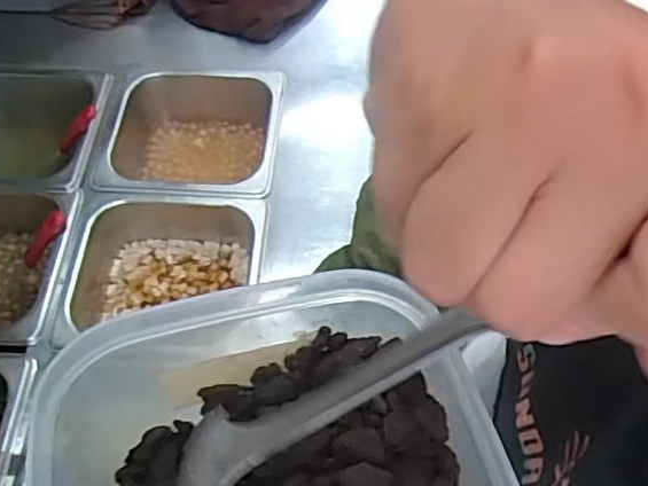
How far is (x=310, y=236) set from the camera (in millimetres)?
606

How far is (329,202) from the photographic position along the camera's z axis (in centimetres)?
63.0

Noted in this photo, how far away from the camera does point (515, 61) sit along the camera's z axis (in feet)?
0.396

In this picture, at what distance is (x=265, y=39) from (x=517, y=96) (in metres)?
0.656

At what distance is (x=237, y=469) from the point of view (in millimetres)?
177

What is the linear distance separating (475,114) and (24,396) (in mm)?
527

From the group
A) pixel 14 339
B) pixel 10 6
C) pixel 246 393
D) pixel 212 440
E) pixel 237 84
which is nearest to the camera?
pixel 212 440

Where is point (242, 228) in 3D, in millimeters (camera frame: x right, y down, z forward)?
(-81, -14, 670)

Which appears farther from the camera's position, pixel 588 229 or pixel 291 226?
pixel 291 226

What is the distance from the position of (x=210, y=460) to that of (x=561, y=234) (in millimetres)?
116

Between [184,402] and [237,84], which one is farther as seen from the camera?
[237,84]

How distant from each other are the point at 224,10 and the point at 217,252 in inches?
10.93

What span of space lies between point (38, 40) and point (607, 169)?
77.8cm

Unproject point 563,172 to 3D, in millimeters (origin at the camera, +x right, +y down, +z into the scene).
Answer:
(43, -13, 120)

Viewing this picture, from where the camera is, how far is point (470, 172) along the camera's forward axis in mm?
125

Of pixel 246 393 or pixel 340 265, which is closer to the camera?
pixel 246 393

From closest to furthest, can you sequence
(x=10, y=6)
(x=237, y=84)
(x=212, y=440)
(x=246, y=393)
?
(x=212, y=440) → (x=246, y=393) → (x=237, y=84) → (x=10, y=6)

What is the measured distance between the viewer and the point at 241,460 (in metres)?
0.178

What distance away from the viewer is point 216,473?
180 millimetres

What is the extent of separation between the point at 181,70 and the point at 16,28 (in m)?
0.207

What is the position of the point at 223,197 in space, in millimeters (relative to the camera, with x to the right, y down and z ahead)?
(-95, -43, 635)

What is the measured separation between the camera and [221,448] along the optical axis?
0.611ft

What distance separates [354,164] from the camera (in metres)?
0.660
